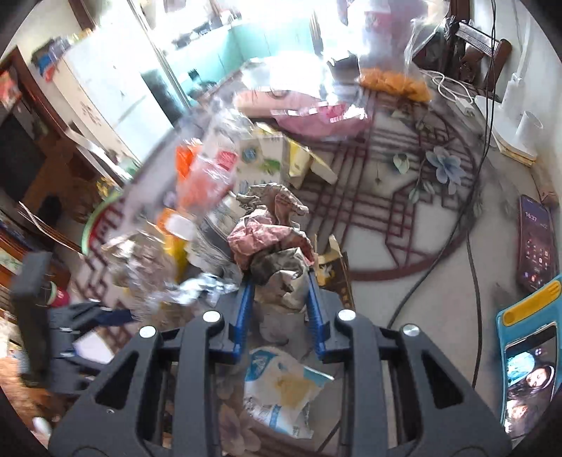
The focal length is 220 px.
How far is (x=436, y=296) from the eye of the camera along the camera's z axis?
0.564ft

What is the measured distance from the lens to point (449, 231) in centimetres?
20.0

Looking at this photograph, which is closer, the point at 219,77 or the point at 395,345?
the point at 395,345

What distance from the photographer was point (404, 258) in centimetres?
20.2

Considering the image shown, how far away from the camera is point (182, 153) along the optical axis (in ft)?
0.934

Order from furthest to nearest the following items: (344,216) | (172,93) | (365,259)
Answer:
(172,93) > (344,216) > (365,259)

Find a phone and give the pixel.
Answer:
[535, 242]

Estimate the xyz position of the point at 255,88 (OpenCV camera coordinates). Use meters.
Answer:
(-0.061, -0.334, 0.473)

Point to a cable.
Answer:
(421, 281)

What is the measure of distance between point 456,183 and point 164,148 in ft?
1.852

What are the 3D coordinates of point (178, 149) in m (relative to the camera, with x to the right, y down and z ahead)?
(-0.152, -0.107, 0.286)

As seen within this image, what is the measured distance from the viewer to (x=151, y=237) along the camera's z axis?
19.6 cm

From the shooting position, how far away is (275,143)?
21.1cm

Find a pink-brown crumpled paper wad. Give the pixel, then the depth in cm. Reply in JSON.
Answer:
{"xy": [274, 246], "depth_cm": 10.7}

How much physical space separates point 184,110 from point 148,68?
587mm

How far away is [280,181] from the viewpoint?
0.210m

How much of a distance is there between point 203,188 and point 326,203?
0.484ft

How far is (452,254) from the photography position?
0.612 feet

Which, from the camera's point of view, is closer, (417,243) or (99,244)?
(417,243)

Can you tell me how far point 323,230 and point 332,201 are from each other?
0.041 m

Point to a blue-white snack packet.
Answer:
[281,383]
